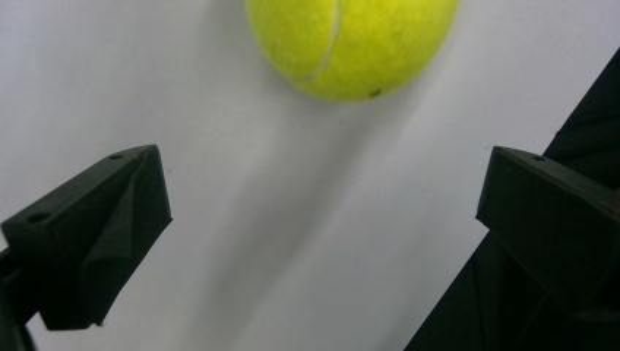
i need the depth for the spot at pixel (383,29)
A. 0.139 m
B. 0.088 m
B
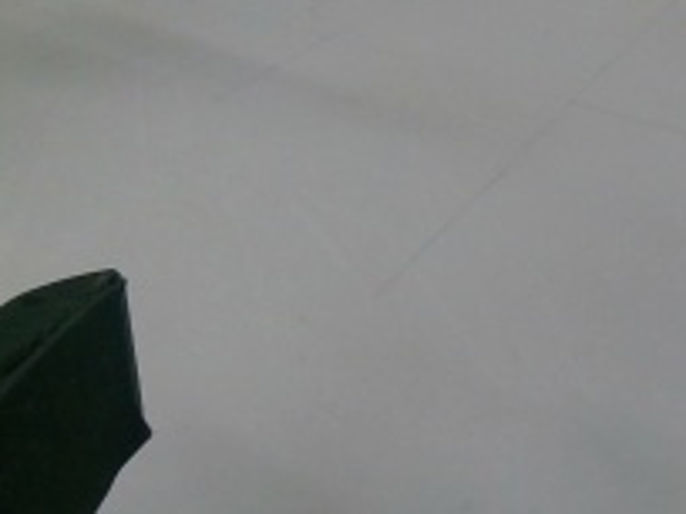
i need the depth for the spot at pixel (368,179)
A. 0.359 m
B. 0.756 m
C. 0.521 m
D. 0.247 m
D
